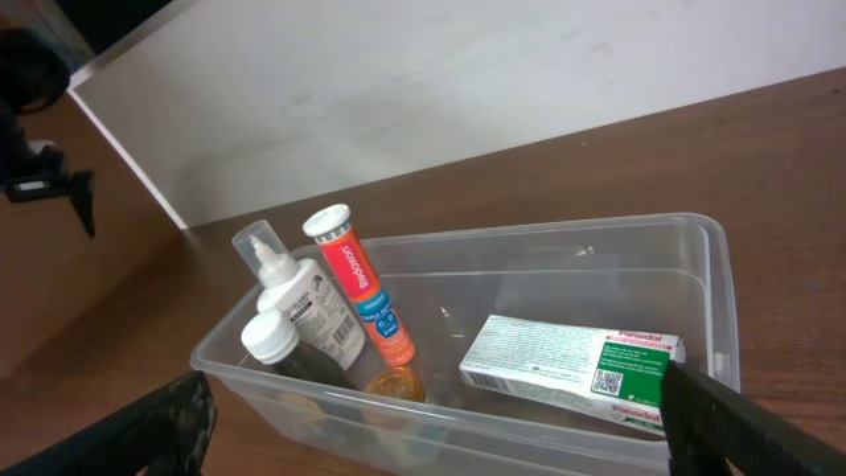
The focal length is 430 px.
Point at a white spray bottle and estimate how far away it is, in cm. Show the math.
Location: (300, 292)
Endpoints: (233, 243), (362, 347)
Size in pixels = sqrt((362 - 233)**2 + (347 - 243)**2) = 166 px
Actual size ~ 14.2 cm
Distance = focal length * actual size / size in pixels = 430 * 14.2 / 166 = 36.8 cm
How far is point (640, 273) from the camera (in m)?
0.246
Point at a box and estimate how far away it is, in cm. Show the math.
Location: (583, 369)
Endpoints: (560, 406), (581, 326)
Size in pixels = sqrt((581 - 560)**2 + (406 - 326)**2) = 83 px
Actual size ~ 4.9 cm
Distance = focal length * actual size / size in pixels = 430 * 4.9 / 83 = 25.4 cm
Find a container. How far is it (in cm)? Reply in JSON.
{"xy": [629, 273], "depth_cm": 25.1}
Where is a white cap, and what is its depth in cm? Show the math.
Location: (269, 335)
Endpoints: (252, 318), (287, 354)
Size in pixels = sqrt((287 - 252)**2 + (354 - 318)**2) = 50 px
Actual size ~ 3.2 cm
Distance = focal length * actual size / size in pixels = 430 * 3.2 / 50 = 27.5 cm
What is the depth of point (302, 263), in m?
0.352
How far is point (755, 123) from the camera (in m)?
0.436
